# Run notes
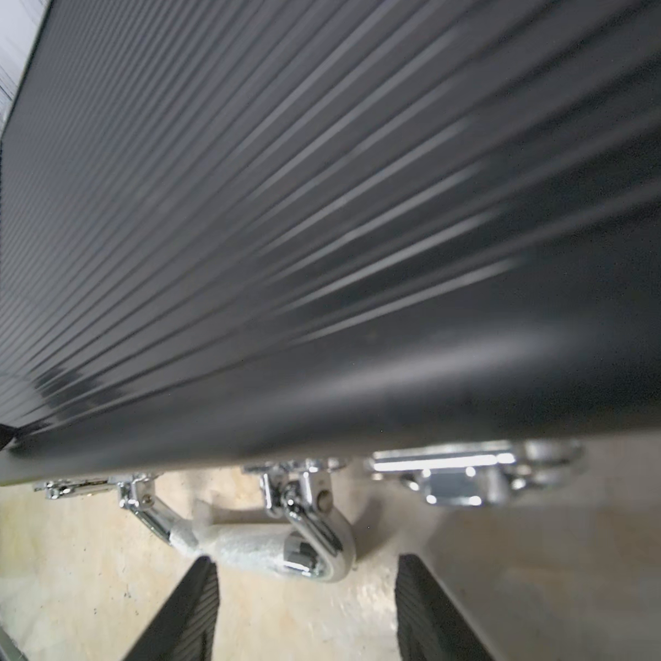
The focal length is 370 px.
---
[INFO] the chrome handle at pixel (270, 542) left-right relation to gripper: left
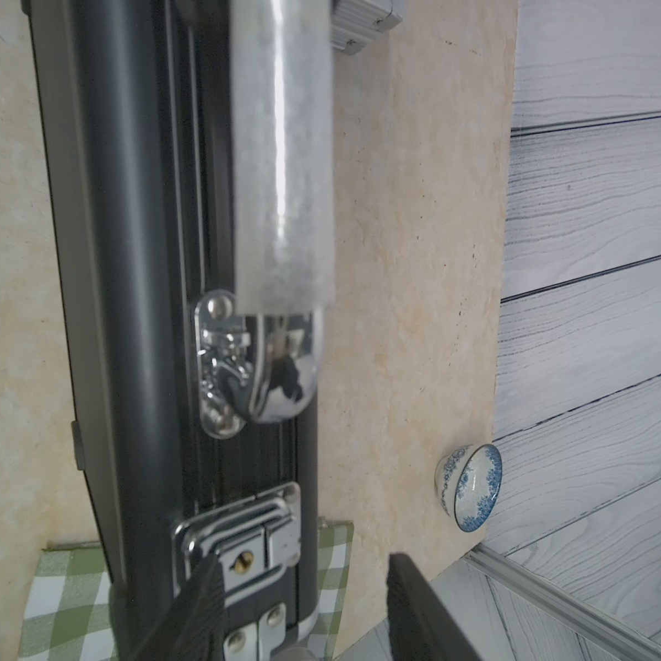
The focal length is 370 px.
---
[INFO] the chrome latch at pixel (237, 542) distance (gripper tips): 20 mm
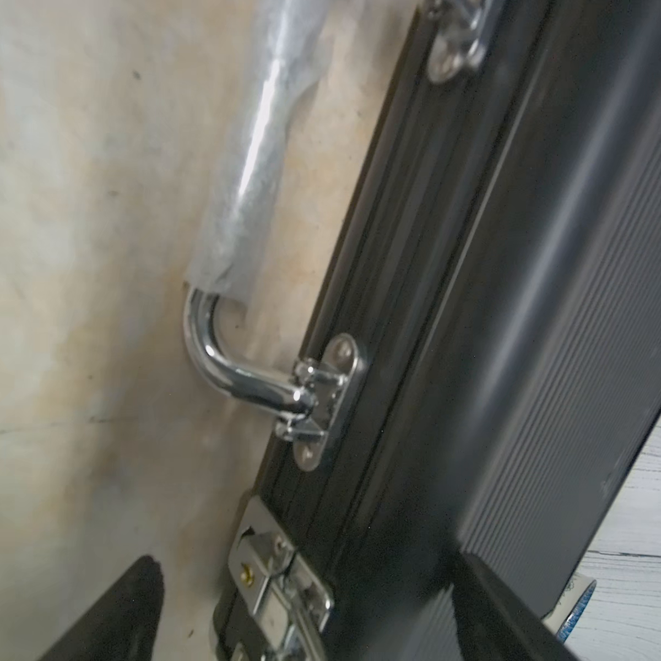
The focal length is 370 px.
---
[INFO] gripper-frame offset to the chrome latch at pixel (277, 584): 9 mm to the left, then 11 mm down, then 2 mm forward
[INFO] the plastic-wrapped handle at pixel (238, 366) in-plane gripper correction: 19 mm to the left, then 41 mm up
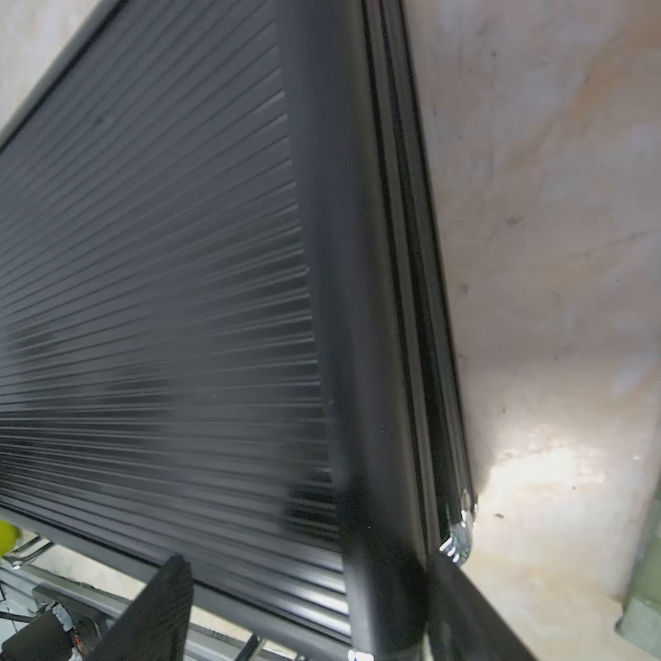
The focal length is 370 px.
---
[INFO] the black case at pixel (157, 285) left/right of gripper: left
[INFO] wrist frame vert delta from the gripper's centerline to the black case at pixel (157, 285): 50 mm up
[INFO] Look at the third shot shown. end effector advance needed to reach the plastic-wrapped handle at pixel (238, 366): 22 mm
